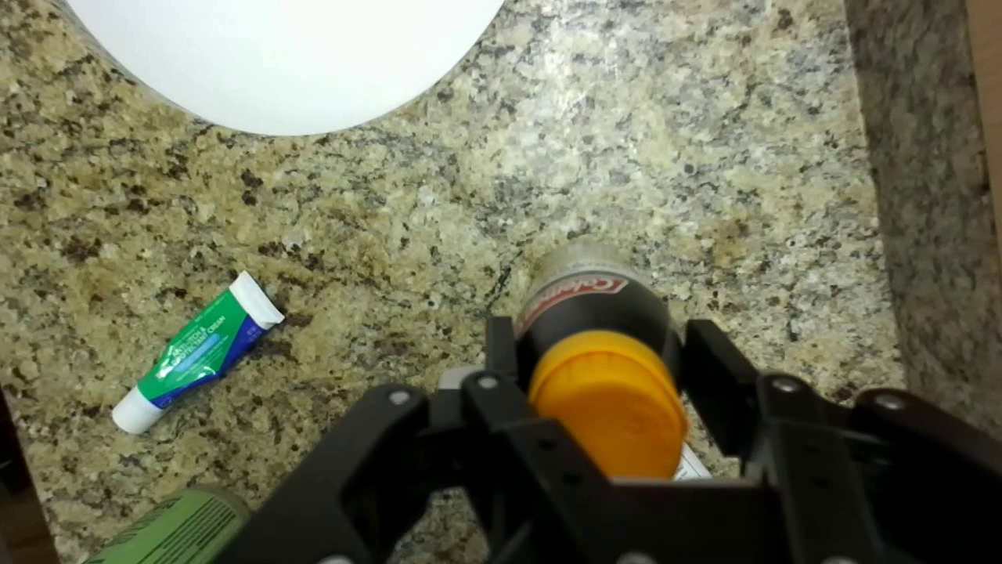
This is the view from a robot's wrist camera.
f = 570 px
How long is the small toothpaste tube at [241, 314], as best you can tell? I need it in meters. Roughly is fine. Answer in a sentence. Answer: Tip to tip, the small toothpaste tube at [241, 314] measures about 0.12m.
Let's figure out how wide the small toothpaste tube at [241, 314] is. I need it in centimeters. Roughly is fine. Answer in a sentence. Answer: The breadth of the small toothpaste tube at [241, 314] is about 3cm.
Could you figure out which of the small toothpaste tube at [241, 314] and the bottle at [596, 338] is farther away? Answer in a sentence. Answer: Checking the small toothpaste tube at [241, 314] against the bottle at [596, 338], the farther from the camera turns out to be the small toothpaste tube.
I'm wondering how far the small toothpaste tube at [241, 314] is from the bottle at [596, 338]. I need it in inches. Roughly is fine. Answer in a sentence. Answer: The estimated distance from the small toothpaste tube at [241, 314] to the bottle at [596, 338] is 10in.
